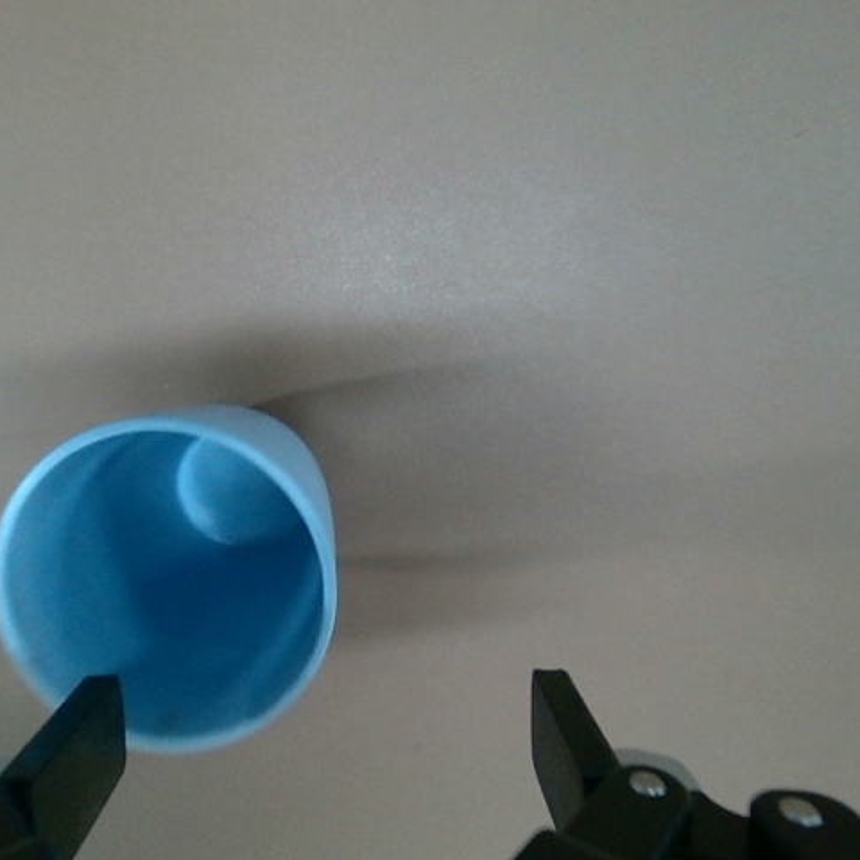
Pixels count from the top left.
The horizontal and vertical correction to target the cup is 0.061 m left and 0.008 m up.
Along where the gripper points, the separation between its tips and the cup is 0.078 m.
